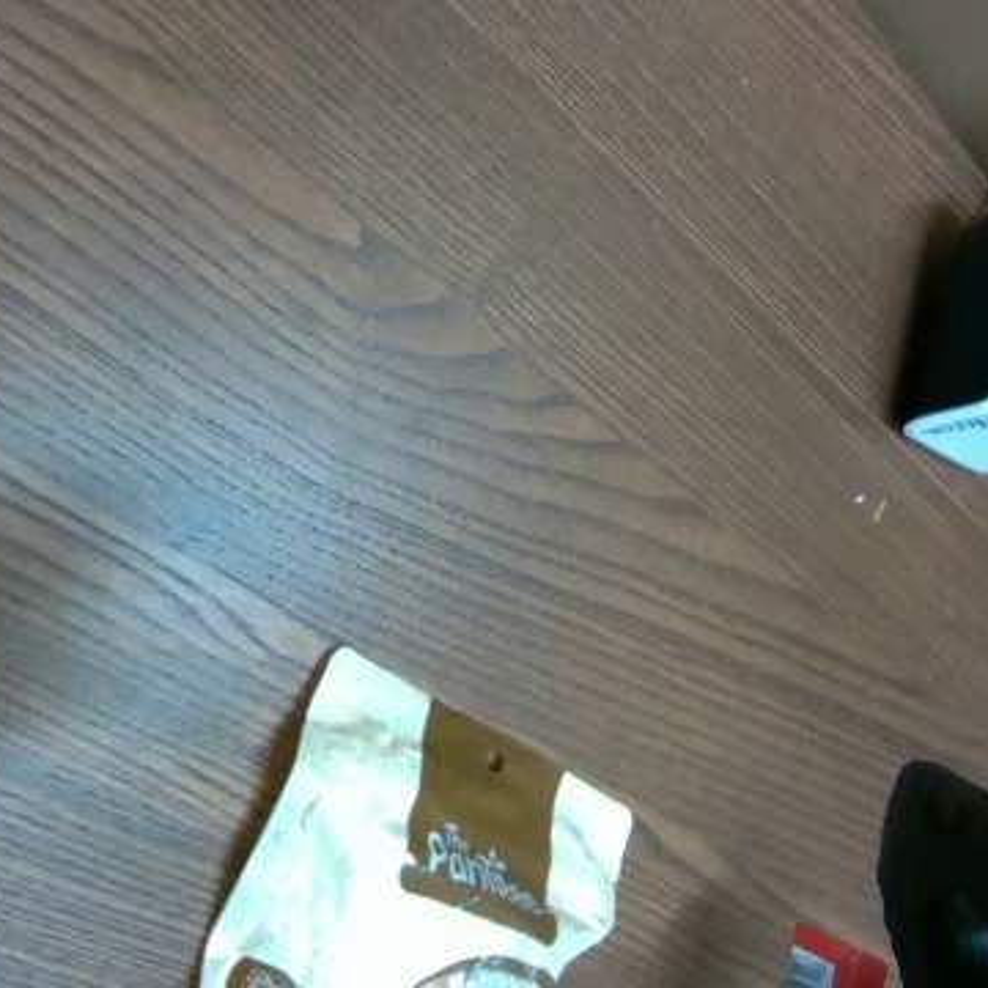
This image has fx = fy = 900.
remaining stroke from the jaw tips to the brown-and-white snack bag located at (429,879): 6in
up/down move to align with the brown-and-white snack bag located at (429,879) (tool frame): 7in down
